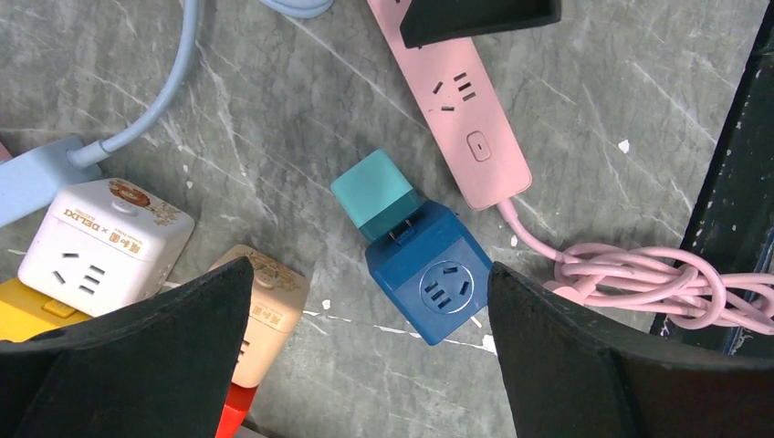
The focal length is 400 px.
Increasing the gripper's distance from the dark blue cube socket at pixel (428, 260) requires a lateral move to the left.
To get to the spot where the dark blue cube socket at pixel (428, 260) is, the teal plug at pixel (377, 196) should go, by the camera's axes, 0.029 m right, 0.036 m down and 0.018 m back.
